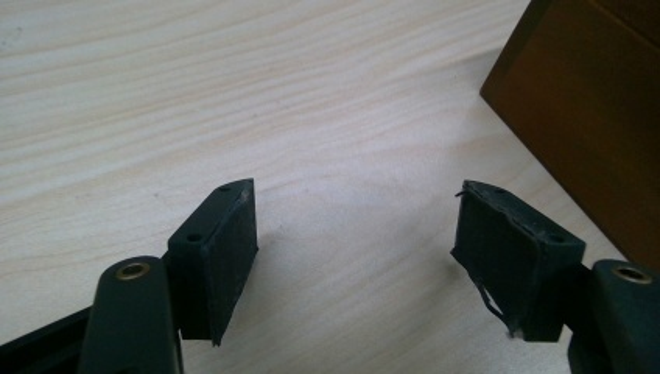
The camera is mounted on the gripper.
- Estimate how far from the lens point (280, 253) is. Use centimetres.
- 10.8cm
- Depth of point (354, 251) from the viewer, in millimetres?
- 108mm
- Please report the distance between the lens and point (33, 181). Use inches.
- 4.6in
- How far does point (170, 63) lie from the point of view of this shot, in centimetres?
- 14.8cm
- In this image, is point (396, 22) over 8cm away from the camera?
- yes
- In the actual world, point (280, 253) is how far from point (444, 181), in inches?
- 2.5in
